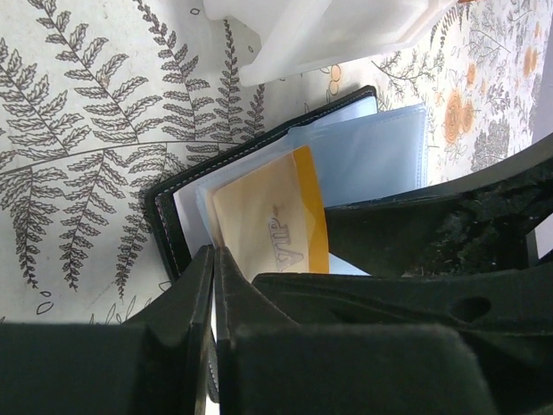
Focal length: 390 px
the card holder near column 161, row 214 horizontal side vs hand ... left
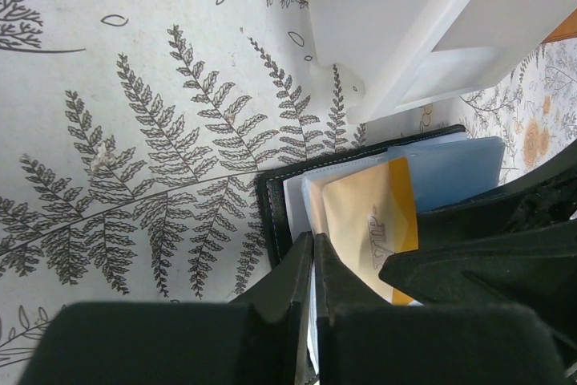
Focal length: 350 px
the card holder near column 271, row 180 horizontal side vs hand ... left
